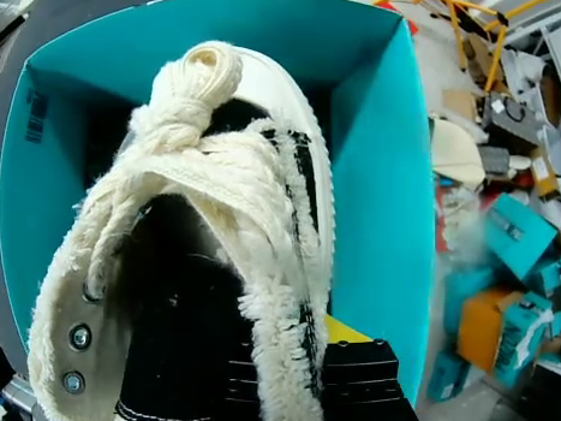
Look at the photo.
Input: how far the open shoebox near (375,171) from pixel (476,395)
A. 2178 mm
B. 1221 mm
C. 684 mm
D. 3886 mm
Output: A
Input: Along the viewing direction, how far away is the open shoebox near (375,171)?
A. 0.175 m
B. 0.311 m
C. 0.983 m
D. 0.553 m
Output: A
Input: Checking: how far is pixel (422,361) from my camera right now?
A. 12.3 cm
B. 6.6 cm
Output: A
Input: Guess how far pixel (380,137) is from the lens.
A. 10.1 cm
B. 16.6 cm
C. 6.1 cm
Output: B
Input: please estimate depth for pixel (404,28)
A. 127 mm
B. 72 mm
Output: A
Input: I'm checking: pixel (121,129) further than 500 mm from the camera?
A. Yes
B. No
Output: B
